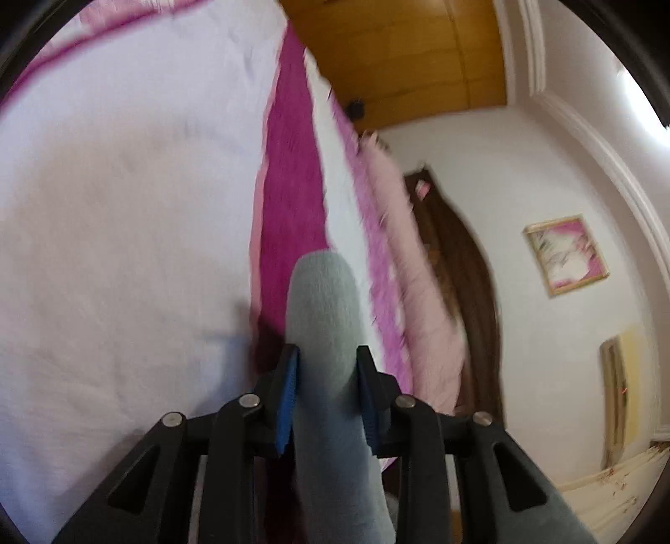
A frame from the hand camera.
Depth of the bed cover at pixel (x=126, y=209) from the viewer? 9.3 centimetres.
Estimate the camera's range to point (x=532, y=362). 115.4 centimetres.
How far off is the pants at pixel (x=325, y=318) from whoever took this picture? 12.0 centimetres.
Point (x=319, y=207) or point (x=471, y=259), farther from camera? Point (x=471, y=259).
